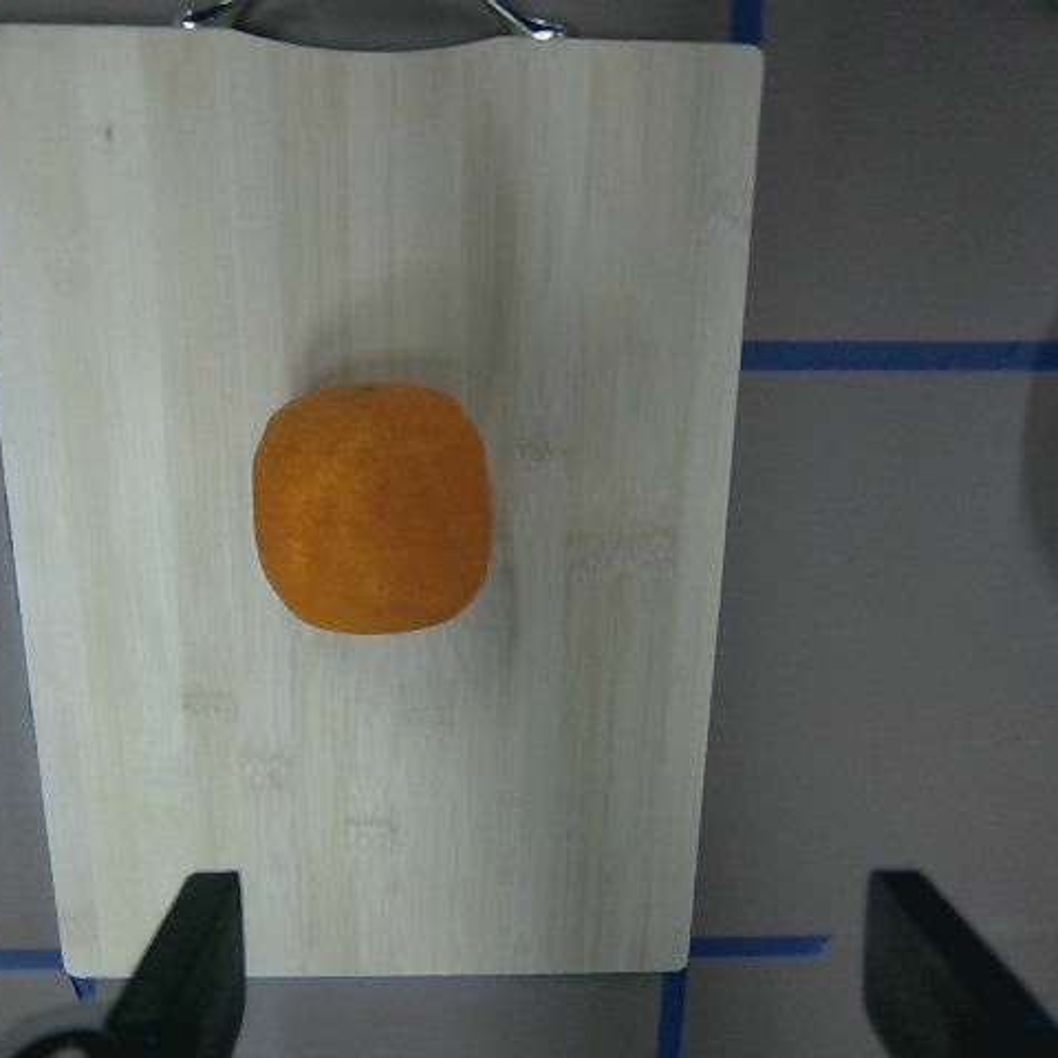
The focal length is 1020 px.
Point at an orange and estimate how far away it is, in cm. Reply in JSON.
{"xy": [369, 472], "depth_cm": 27.2}
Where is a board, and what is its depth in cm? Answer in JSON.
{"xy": [232, 221], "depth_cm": 31.7}
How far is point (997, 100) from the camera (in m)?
0.326
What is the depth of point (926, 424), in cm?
35.6
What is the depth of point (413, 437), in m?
0.277
